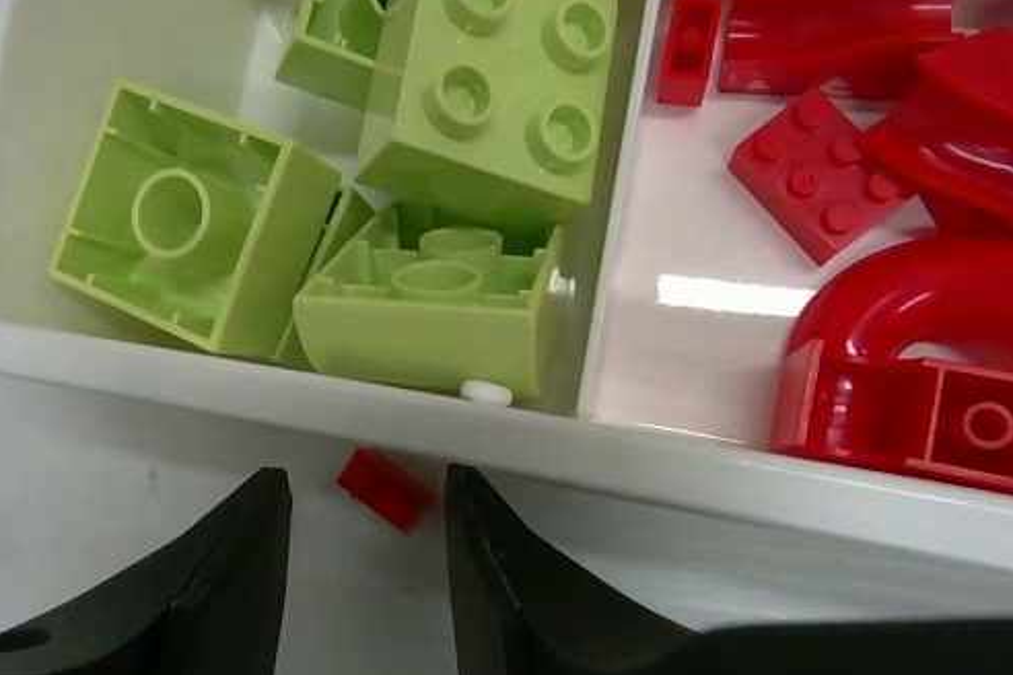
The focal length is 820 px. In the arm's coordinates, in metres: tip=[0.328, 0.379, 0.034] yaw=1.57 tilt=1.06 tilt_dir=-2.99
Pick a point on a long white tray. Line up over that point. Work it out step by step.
Long white tray: pixel (124, 377)
Where the gripper would land: (373, 484)
Offset right in the picture ≈ -0.015 m
Offset up in the picture ≈ 0.012 m
Picture right, in the arm's axes = (cos(yaw), sin(yaw)) = (cos(1.57), sin(1.57)) = (0.001, 1.000)
Picture up, in the arm's axes = (-sin(yaw), cos(yaw)) = (-1.000, 0.001)
Move = offset right * picture right + offset up * picture up = -0.015 * (0.001, 1.000) + 0.012 * (-1.000, 0.001) = (-0.012, -0.015) m
New position = tip + move = (0.328, 0.379) + (-0.012, -0.015) = (0.316, 0.364) m
Length of the move = sqrt((-0.012)^2 + (-0.015)^2) = 0.019 m
Lined up before moving (within 0.02 m)? 0.019 < 0.02, so yes
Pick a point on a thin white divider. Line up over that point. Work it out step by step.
Thin white divider: pixel (633, 85)
Where the gripper would land: (373, 484)
Offset right in the picture ≈ 0.050 m
Offset up in the picture ≈ 0.055 m
Picture right, in the arm's axes = (cos(yaw), sin(yaw)) = (cos(1.57), sin(1.57)) = (0.001, 1.000)
Picture up, in the arm's axes = (-sin(yaw), cos(yaw)) = (-1.000, 0.001)
Move = offset right * picture right + offset up * picture up = 0.050 * (0.001, 1.000) + 0.055 * (-1.000, 0.001) = (-0.055, 0.050) m
New position = tip + move = (0.328, 0.379) + (-0.055, 0.050) = (0.273, 0.429) m
Length of the move = sqrt((-0.055)^2 + 0.050^2) = 0.074 m
Lined up before moving (within 0.02 m)? 0.074 >= 0.02, so no
